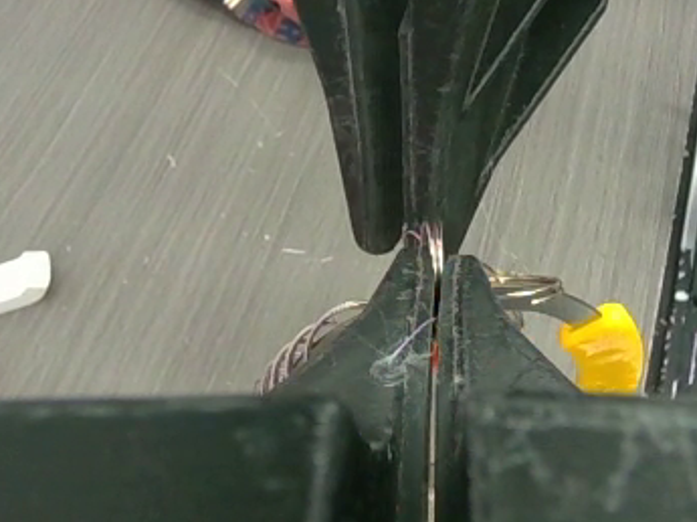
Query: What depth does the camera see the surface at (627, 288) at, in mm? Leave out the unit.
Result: 547
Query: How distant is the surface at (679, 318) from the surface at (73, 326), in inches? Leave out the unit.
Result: 16.9
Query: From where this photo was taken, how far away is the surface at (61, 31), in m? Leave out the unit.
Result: 0.739
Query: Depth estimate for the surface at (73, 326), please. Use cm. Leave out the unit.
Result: 60.0
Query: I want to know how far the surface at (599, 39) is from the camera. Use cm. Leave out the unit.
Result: 64.9
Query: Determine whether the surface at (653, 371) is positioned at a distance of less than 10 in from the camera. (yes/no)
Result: No.
